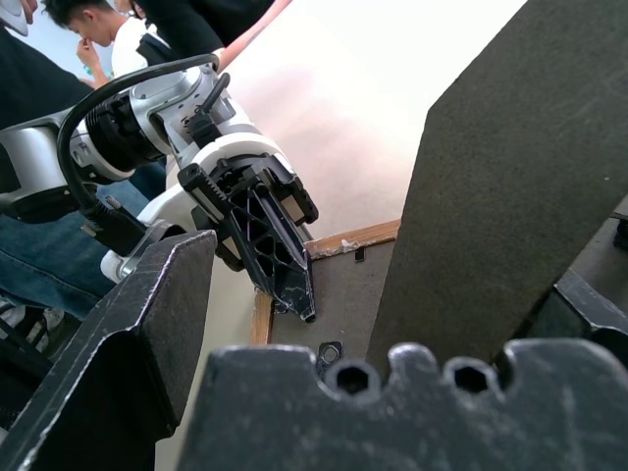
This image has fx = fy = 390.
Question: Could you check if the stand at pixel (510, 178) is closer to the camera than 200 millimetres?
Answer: yes

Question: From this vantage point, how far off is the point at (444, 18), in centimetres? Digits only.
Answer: 31.4

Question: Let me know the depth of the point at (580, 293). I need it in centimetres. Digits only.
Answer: 6.6

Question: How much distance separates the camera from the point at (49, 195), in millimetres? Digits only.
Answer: 258

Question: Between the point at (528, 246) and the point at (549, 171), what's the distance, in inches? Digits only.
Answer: 0.5

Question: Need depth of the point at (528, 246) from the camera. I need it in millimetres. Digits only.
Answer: 71

